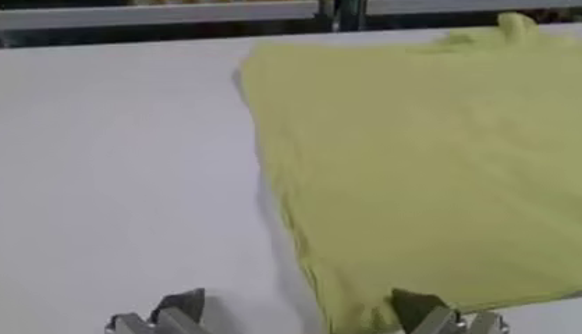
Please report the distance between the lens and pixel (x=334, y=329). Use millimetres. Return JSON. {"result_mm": 218}
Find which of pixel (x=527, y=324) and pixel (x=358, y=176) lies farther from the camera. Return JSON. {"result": "pixel (x=358, y=176)"}
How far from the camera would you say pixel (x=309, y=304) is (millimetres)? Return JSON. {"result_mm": 234}
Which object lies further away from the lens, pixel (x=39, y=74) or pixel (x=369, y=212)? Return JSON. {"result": "pixel (x=39, y=74)"}
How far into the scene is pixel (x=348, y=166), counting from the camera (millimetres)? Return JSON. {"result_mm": 341}
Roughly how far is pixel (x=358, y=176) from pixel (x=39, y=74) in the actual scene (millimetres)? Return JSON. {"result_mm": 374}
